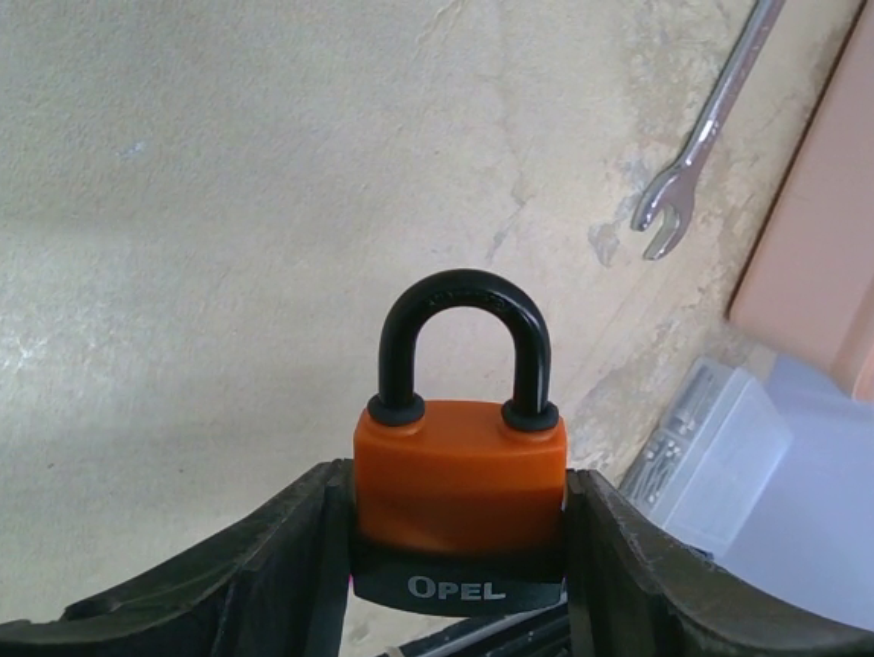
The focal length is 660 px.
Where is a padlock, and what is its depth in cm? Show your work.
Location: (460, 461)
Edge pixels: (455, 614), (464, 270)
Size in the image = √((464 - 455)² + (614 - 270)²) = 344 px
True size ≈ 6.8 cm
Distance from the camera = focal length × true size / size in the image = 660 × 6.8 / 344 = 13.0 cm
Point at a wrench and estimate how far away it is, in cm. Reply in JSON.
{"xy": [667, 198], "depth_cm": 36.0}
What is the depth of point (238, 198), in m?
0.200
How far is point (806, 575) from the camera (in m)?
0.649
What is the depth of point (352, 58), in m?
0.207
